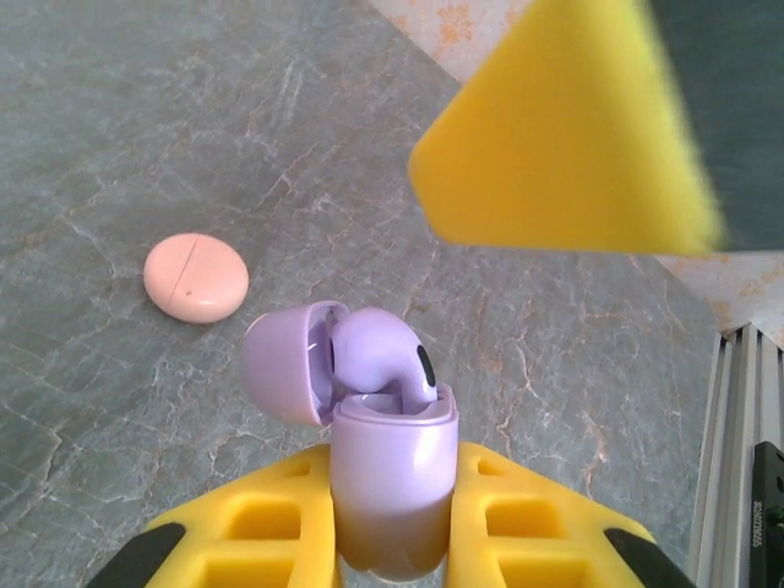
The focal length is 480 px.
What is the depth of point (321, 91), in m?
0.43
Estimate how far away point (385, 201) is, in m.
0.38
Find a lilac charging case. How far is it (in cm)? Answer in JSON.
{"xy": [392, 471], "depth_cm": 6.7}
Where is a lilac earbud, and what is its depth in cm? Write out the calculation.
Position in the image: (377, 352)
Endpoints: (373, 392), (401, 319)
Apparent size = sqrt((401 - 373)**2 + (392 - 319)**2) = 78 px
True size ~ 1.3 cm
Distance = focal length * true size / apparent size = 480 * 1.3 / 78 = 8.0 cm
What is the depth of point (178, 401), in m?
0.21
